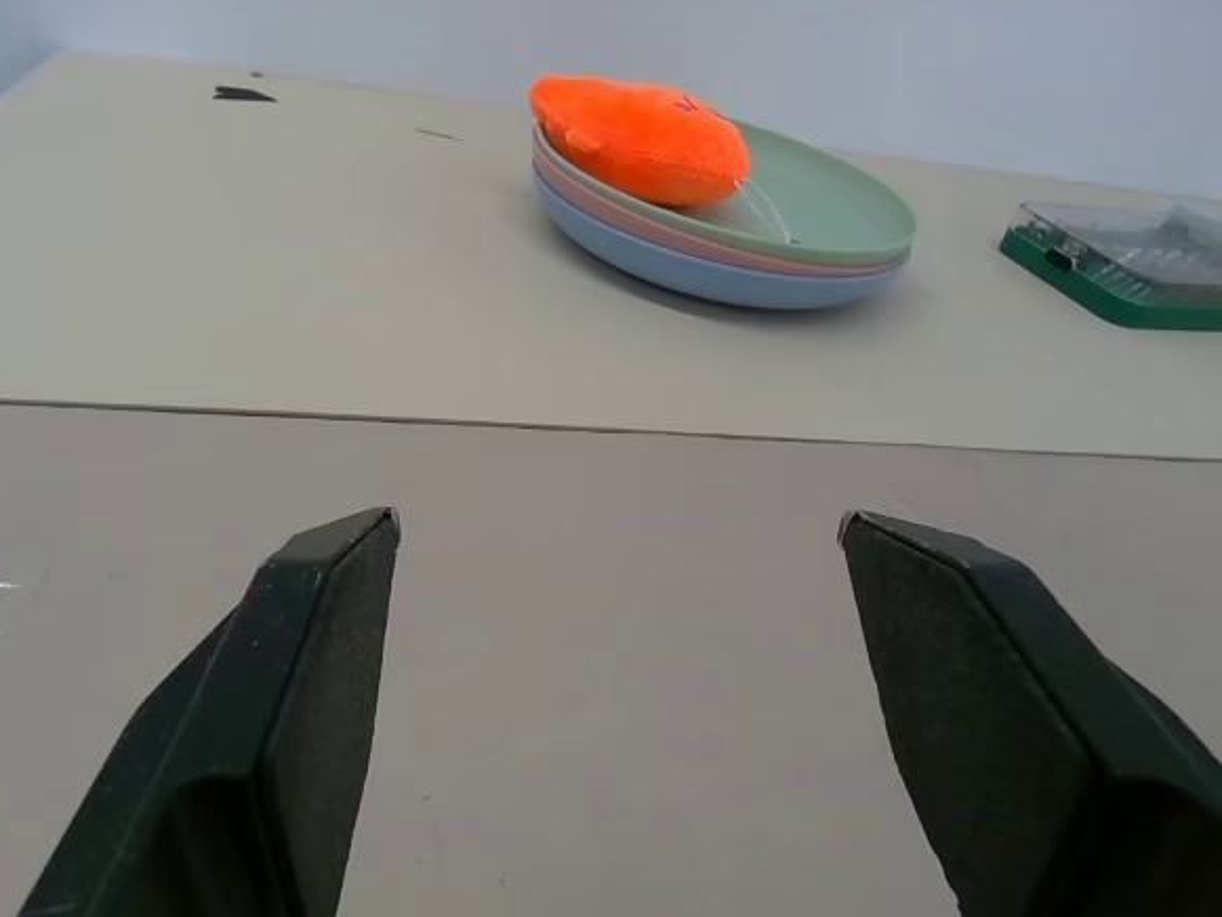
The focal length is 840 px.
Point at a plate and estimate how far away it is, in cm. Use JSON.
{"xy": [720, 282], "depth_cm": 35.2}
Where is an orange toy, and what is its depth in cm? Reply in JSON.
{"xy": [644, 137], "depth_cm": 37.7}
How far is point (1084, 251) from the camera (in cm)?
48.3
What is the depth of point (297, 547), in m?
0.082
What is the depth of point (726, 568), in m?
0.241
